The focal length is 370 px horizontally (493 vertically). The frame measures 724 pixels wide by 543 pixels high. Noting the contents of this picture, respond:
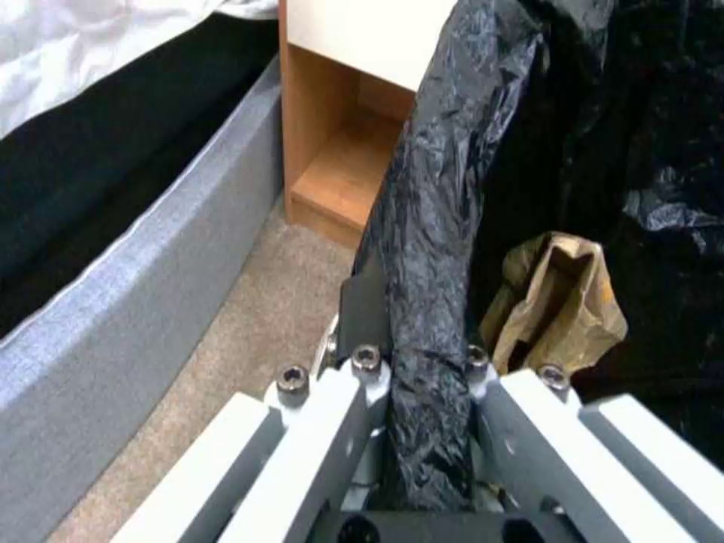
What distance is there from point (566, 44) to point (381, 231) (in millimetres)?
95

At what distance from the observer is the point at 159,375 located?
1.652 ft

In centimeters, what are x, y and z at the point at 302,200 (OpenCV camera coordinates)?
(-11.5, -9.8, 70.3)

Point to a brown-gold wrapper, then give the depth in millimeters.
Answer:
[562, 302], 214 millimeters

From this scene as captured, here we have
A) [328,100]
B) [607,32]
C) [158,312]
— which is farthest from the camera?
[328,100]

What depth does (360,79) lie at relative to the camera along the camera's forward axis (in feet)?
2.74

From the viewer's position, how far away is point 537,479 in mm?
74

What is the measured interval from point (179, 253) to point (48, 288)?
0.14 meters

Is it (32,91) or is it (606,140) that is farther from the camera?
(32,91)

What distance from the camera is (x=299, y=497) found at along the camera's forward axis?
0.204ft

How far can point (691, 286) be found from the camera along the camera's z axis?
196mm

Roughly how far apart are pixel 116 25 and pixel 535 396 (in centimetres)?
40.5

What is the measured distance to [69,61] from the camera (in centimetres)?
31.3

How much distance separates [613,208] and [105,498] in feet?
1.87

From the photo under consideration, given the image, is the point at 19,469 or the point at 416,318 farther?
the point at 19,469

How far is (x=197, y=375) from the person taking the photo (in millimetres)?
550

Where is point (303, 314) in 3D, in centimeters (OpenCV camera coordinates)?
(-10.1, 5.9, 63.0)

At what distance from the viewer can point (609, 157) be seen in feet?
0.60
